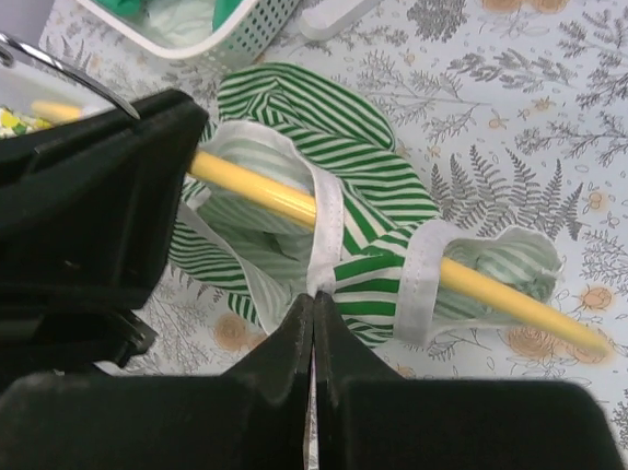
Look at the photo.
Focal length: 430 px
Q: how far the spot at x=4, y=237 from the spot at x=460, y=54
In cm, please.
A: 41.0 centimetres.
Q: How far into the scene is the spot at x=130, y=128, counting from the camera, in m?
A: 0.163 metres.
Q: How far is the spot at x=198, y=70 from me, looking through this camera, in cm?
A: 51.8 centimetres.
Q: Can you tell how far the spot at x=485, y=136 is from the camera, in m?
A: 0.392 metres.
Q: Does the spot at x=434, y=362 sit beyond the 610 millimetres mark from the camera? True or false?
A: False.
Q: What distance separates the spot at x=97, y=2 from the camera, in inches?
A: 19.8 inches.
